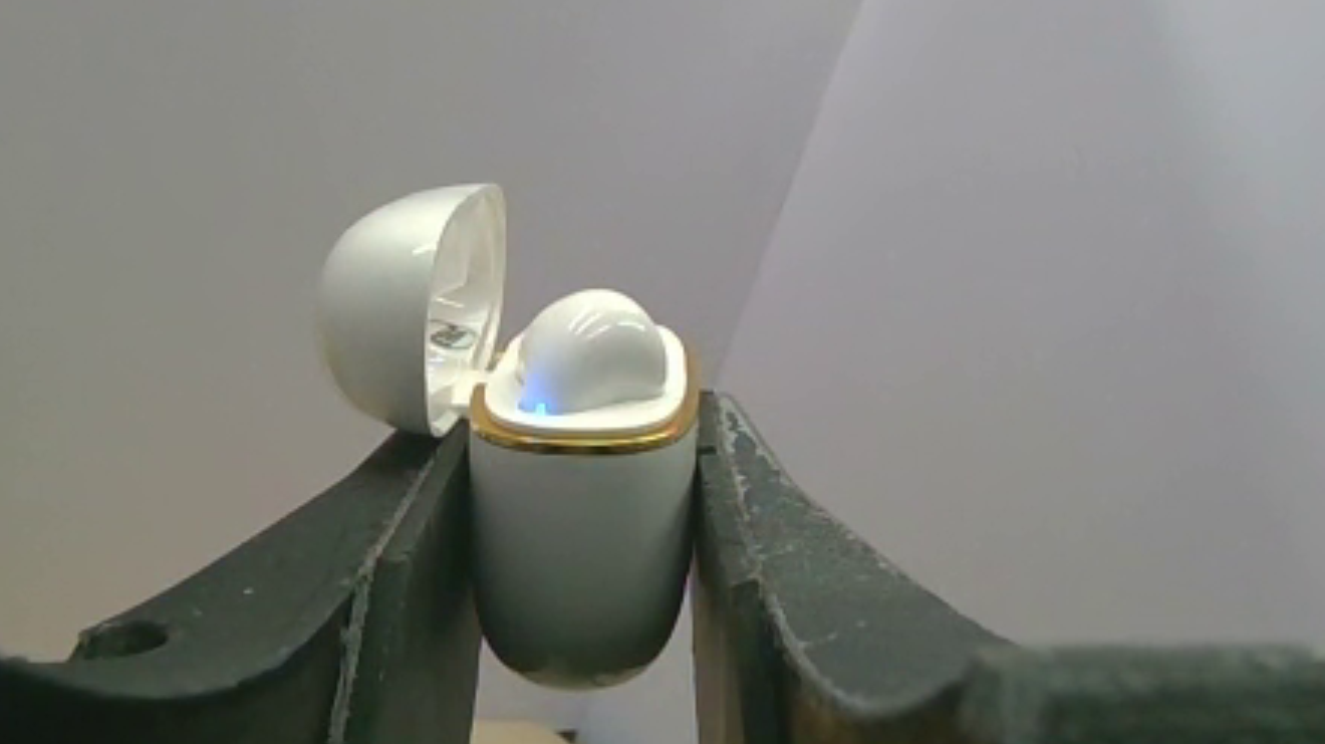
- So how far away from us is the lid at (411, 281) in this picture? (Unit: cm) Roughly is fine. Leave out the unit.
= 11
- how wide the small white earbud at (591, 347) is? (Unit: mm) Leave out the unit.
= 14
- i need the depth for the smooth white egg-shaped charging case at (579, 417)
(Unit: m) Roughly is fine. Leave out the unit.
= 0.11
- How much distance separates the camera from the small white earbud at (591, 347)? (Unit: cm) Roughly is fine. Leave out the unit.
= 11
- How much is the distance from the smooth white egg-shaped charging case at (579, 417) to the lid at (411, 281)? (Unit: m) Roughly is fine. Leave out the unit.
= 0.02
